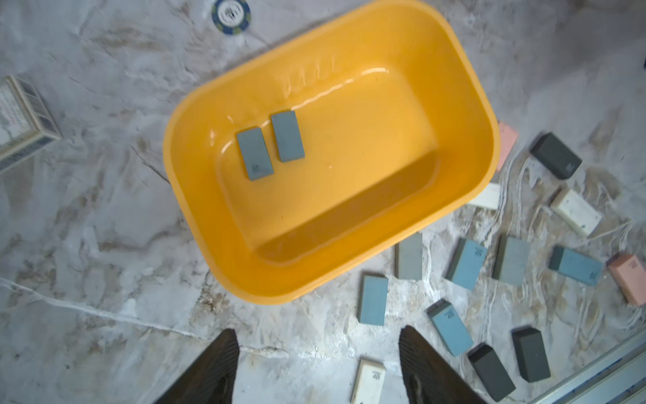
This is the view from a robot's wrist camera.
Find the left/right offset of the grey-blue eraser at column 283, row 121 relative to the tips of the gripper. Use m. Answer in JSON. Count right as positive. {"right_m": -0.035}
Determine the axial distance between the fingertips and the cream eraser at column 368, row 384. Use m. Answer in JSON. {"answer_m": 0.062}
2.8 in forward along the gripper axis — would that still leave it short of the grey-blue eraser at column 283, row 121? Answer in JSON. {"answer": true}
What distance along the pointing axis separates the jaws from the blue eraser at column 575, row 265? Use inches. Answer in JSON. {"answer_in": 4.7}
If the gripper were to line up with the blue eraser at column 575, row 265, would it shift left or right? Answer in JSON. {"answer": "right"}
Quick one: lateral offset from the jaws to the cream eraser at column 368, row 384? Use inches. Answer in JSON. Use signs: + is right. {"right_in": 1.9}
